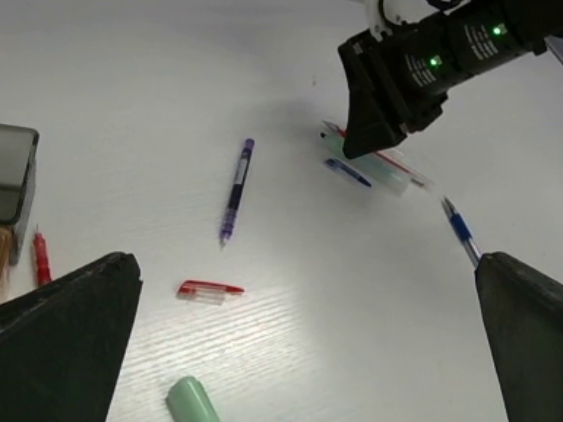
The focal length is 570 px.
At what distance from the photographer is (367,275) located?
509 millimetres

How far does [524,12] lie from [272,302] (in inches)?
11.31

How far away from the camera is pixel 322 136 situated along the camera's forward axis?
1.919ft

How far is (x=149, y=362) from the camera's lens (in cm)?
40.9

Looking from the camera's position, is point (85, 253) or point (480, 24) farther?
point (85, 253)

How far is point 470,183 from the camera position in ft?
2.036

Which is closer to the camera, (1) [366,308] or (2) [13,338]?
(2) [13,338]

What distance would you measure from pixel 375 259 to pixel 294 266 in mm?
81

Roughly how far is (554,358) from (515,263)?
0.032 meters

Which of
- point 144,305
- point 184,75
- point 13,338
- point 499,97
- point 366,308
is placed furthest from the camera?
point 499,97

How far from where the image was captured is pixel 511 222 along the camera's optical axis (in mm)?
607

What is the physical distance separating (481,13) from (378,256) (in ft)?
0.751

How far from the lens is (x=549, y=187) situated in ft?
2.167

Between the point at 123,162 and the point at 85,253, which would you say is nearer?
the point at 85,253

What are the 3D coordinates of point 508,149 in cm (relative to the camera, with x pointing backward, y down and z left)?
(-67.8, -7.5, -27.7)

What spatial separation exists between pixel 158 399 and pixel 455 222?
338 mm

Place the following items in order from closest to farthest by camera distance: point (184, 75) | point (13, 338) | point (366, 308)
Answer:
point (13, 338) < point (366, 308) < point (184, 75)

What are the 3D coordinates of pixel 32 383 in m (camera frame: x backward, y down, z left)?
(-0.103, 0.030, 0.043)

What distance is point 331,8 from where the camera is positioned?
28.32 inches

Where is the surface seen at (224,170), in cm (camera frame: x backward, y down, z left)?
(-52.3, -3.7, 5.1)

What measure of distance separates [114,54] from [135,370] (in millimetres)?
308

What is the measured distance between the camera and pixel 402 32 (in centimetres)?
45.9

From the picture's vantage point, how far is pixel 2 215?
1.414ft
